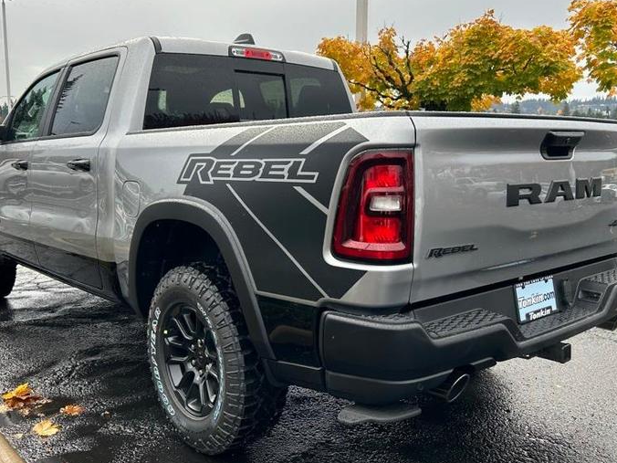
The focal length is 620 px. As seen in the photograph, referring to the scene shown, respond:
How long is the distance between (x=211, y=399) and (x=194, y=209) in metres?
0.90

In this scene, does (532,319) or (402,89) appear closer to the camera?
(532,319)

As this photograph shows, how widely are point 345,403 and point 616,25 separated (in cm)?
811

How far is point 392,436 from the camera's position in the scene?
3183mm

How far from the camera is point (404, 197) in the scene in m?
2.17

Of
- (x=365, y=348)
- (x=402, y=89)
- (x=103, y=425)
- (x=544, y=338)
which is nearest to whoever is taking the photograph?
(x=365, y=348)

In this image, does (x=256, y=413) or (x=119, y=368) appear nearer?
(x=256, y=413)

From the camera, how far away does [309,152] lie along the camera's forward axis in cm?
232

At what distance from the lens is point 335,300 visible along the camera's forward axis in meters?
2.25

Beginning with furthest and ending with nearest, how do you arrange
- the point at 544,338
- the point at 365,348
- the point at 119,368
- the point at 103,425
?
the point at 119,368 > the point at 103,425 > the point at 544,338 > the point at 365,348

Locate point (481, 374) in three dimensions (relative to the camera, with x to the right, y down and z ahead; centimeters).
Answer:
(112, 93, 401)

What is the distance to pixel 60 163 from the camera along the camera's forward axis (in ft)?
12.8

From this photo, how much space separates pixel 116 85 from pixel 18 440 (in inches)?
78.1

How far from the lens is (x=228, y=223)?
262 centimetres

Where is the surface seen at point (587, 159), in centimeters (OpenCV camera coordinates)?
(132, -34, 291)

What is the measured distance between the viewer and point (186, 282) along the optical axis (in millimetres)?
2886

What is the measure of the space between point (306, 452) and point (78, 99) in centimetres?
265

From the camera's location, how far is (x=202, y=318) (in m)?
2.89

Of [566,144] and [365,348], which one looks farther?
[566,144]

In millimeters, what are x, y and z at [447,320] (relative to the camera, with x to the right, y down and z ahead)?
(519, 330, 2304)

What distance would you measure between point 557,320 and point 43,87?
3976 millimetres

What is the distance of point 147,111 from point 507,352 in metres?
2.28

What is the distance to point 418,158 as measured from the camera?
2.16 meters
